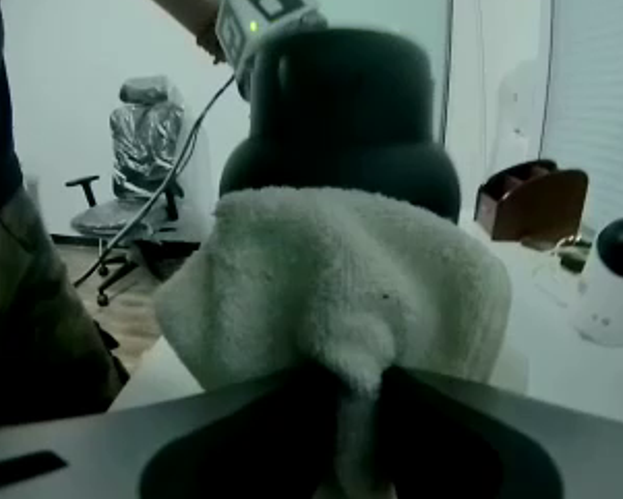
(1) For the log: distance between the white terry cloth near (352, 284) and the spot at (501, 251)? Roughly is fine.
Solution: around 41 centimeters
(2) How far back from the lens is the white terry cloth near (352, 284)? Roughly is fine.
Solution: around 10 centimeters
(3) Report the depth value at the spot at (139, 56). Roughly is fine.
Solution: around 181 centimeters
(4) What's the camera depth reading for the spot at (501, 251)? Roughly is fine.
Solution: around 41 centimeters
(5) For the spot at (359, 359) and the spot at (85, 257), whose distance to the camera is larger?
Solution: the spot at (85, 257)
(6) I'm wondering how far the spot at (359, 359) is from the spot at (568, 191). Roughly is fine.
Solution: around 49 centimeters
